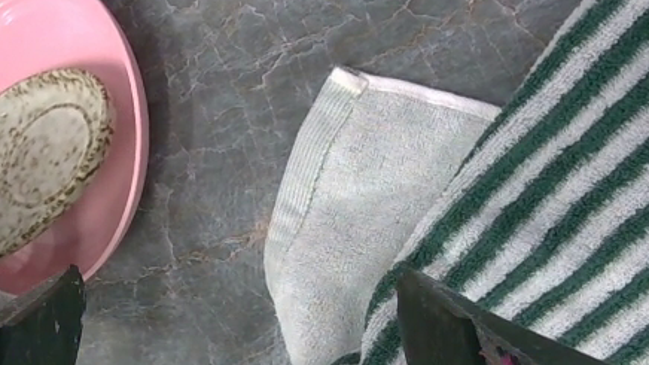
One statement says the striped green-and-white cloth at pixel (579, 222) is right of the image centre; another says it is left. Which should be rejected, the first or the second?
The second
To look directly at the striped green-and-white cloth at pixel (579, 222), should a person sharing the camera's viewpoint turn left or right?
Right
